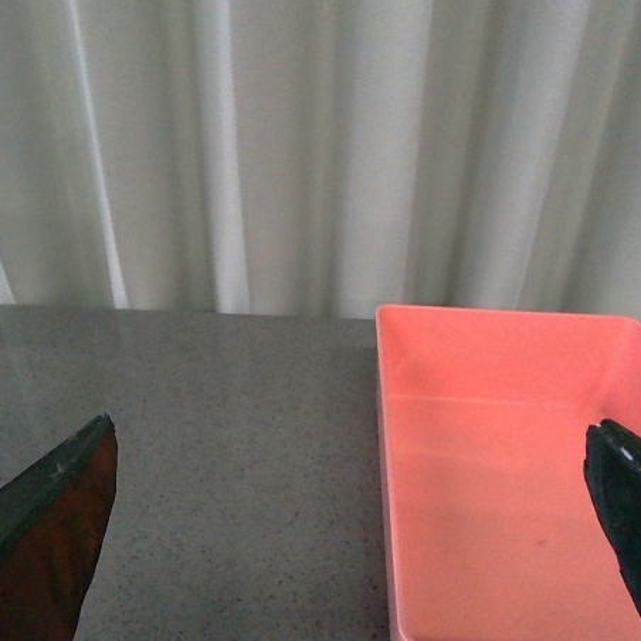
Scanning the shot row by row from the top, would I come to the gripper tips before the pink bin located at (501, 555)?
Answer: Yes.
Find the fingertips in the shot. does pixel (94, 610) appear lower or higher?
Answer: Pixel (94, 610) is lower in the shot.
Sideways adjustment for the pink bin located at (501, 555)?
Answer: Should be 14.3 cm to the right.
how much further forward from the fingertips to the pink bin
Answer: The pink bin: 19.1 cm.
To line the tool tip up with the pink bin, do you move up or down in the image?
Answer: It's down.
